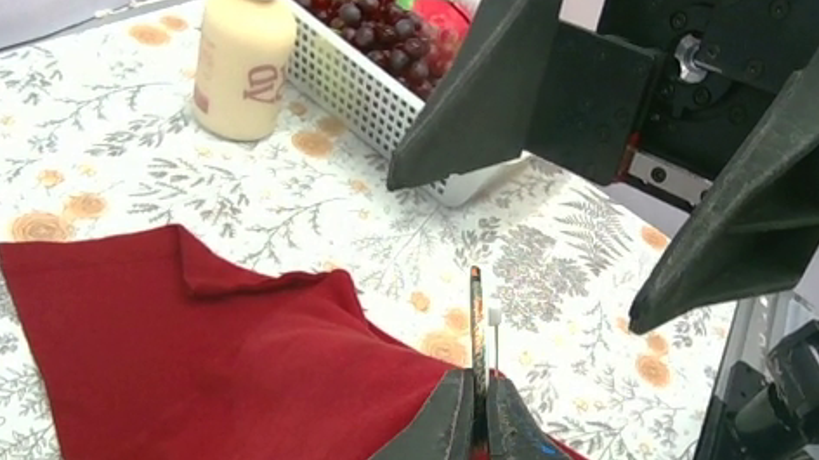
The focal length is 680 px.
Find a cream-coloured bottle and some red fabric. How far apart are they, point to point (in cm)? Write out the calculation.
Cream-coloured bottle: at (247, 44), depth ≈ 56.2 cm
Red fabric: at (209, 379), depth ≈ 46.6 cm
Gap in the image plane ≈ 26.8 cm
Depth gap = 56.2 - 46.6 = 9.6 cm
Distance = sqrt(gap in the image plane^2 + depth gap^2) = sqrt(26.8^2 + 9.6^2) = 28.5 cm
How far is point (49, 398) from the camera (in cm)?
41.4
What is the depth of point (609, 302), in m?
0.708
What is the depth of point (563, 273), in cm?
70.9
